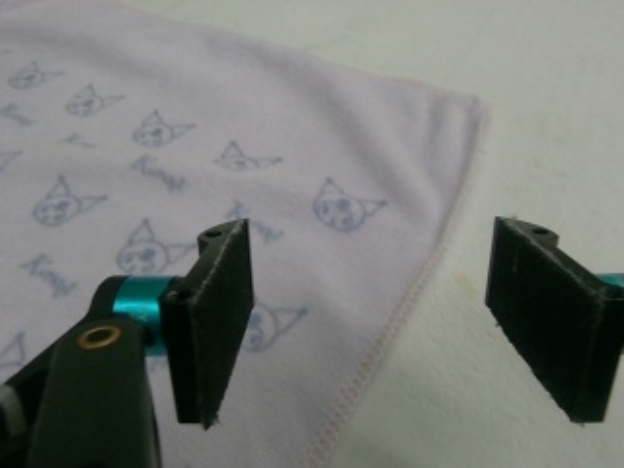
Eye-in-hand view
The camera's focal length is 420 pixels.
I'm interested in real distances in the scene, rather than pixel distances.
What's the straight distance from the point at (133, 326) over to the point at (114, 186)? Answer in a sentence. The point at (133, 326) and the point at (114, 186) sit about 147 mm from each other.
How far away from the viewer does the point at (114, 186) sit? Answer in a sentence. The point at (114, 186) lies at roughly 195 mm from the camera.
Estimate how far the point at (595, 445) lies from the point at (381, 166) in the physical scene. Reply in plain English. Straight-line distance, the point at (381, 166) to the point at (595, 445): 127 mm.
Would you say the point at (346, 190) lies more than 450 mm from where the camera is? No.
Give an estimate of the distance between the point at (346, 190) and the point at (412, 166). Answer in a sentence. The vector from the point at (346, 190) to the point at (412, 166) has a length of 33 mm.
